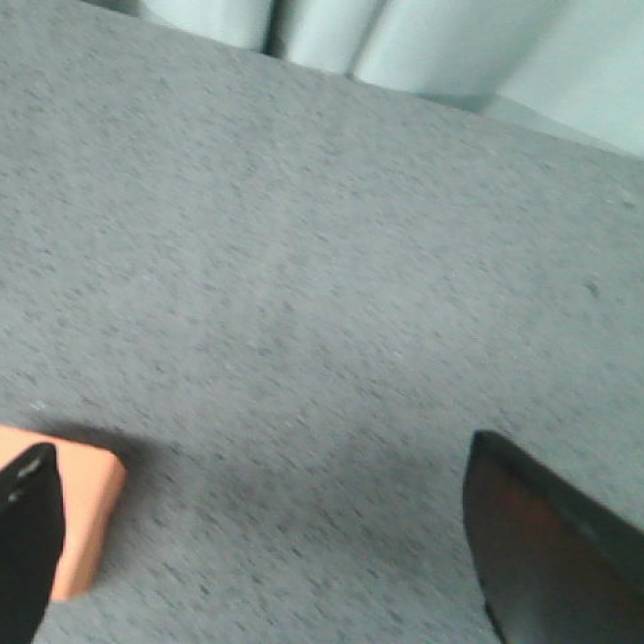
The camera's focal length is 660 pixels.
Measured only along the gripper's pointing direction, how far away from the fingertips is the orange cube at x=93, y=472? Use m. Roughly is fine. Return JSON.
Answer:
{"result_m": 0.14}
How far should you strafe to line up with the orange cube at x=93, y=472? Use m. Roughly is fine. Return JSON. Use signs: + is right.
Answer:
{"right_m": -0.08}
